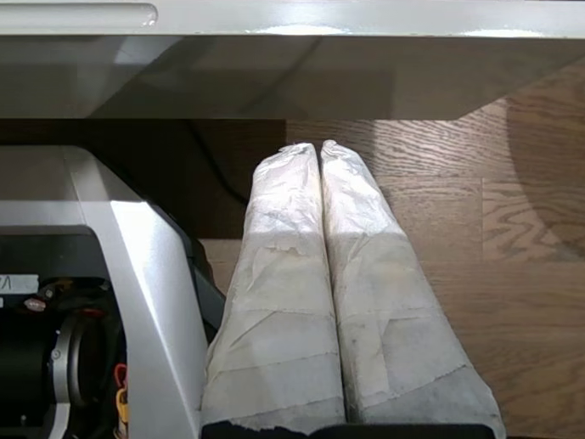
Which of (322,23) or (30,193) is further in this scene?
(30,193)

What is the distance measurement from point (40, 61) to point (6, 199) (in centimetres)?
34.5

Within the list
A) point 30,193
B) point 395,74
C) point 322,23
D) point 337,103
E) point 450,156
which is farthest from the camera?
point 450,156

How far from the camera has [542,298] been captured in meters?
0.846

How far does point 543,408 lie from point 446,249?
28.0 cm

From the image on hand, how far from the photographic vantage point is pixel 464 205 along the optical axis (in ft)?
2.765

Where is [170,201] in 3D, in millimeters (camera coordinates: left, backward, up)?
(187, -829, 28)

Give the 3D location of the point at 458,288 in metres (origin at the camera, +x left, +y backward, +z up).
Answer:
(-0.248, -0.842, -0.103)

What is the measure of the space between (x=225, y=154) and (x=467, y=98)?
50.0 cm

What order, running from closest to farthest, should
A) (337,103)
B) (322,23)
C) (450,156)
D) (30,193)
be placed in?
(322,23), (337,103), (30,193), (450,156)

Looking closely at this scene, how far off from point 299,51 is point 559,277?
71.7cm

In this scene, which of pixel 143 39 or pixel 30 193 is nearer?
pixel 143 39

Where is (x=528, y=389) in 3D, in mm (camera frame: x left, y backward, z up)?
(-353, -846, -254)

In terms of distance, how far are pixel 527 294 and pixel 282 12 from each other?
72.5 centimetres

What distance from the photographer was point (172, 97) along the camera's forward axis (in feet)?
1.244

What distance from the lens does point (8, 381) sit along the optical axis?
0.619m

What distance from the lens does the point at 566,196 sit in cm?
84.8

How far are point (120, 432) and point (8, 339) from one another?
0.554ft

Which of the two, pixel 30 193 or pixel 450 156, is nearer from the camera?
pixel 30 193

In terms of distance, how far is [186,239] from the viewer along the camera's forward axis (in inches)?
24.55

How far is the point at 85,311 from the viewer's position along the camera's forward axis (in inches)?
26.02

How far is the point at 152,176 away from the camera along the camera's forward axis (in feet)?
2.719

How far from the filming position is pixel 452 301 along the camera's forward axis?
0.843 metres
